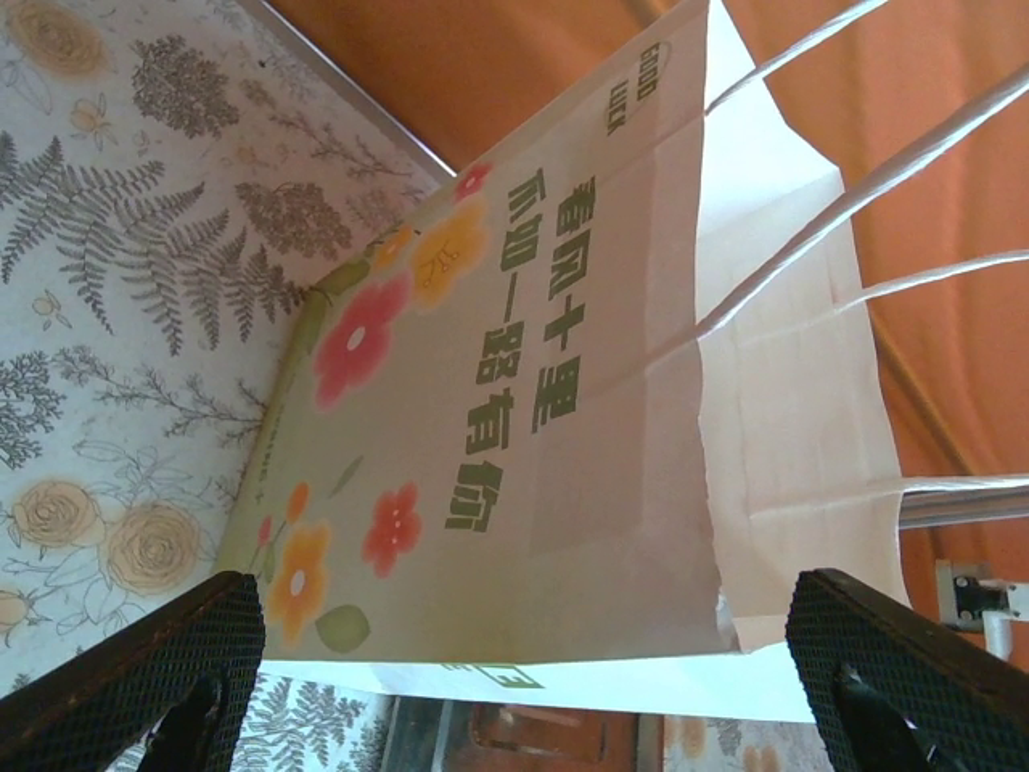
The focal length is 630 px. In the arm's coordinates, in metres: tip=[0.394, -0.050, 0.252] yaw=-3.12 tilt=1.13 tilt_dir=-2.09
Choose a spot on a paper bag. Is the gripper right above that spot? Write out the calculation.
Paper bag: pixel (512, 470)
Spot straight below the gripper: (75, 642)
Offset right in the image ~ 0.043 m
Offset up in the image ~ 0.040 m
Image right, in the arm's axes = (cos(yaw), sin(yaw)) = (cos(-3.12), sin(-3.12)) = (-1.000, -0.022)
Image up, in the arm's axes = (-sin(yaw), cos(yaw)) = (0.022, -1.000)
Move = offset right * image right + offset up * image up = 0.043 * (-1.000, -0.022) + 0.040 * (0.022, -1.000) = (-0.042, -0.041) m
Target = tip + move = (0.394, -0.050) + (-0.042, -0.041) = (0.352, -0.091) m
Length of the move = sqrt((-0.042)**2 + (-0.041)**2) = 0.059 m
Lined up (within 0.02 m)? 0.059 >= 0.02, so no
